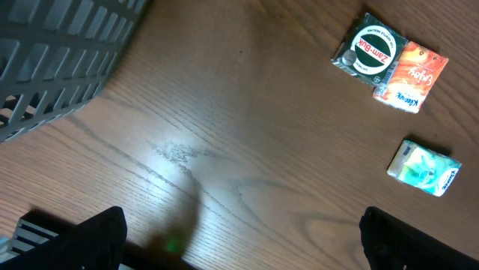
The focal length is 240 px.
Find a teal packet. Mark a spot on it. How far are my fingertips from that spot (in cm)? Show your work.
Where the fingertips would meet: pixel (238, 221), depth ~ 9.5 cm
Teal packet: pixel (421, 168), depth ~ 31.7 cm
Forward = object depth - fingertip depth = 31.7 - 9.5 = 22.2 cm
Right of the fingertips ~ 23.9 cm
Down from the fingertips ~ 0.9 cm
Straight-line distance = sqrt(forward**2 + right**2 + down**2) = sqrt(22.2**2 + 23.9**2 + 0.9**2) = 32.6 cm
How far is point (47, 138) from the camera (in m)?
0.323
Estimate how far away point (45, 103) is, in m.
0.189
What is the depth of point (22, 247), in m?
0.338
